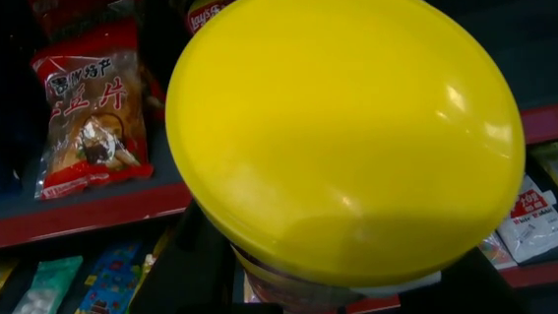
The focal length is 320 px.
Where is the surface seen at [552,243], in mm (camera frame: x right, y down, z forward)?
(544, 172, 616)

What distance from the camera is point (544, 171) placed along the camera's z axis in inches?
27.74

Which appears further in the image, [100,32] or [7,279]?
[7,279]

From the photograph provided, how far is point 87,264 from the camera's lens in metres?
0.833

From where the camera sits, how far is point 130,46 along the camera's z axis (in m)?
0.487

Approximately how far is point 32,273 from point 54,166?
2.032 feet

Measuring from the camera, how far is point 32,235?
44.0 centimetres

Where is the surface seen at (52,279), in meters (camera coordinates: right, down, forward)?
(-0.572, 0.310, 0.811)

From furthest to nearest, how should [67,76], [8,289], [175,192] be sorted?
[8,289] → [67,76] → [175,192]

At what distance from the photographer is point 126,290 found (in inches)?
29.34

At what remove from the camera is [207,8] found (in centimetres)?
48.2

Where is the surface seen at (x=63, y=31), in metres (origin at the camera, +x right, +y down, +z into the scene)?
(-0.348, -0.204, 0.528)

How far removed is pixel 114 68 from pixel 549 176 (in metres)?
0.887

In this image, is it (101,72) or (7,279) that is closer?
(101,72)

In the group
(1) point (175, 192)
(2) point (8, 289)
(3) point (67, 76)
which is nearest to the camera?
(1) point (175, 192)

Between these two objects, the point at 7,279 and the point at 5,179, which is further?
the point at 7,279

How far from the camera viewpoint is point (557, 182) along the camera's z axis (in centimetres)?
68.3

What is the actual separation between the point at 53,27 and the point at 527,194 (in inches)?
37.44

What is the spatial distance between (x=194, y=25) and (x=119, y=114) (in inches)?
6.92

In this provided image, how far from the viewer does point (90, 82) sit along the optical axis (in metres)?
0.459

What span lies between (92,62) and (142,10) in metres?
0.126

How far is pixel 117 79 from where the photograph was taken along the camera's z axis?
456 millimetres

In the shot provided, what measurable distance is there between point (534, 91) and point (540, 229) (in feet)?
1.304
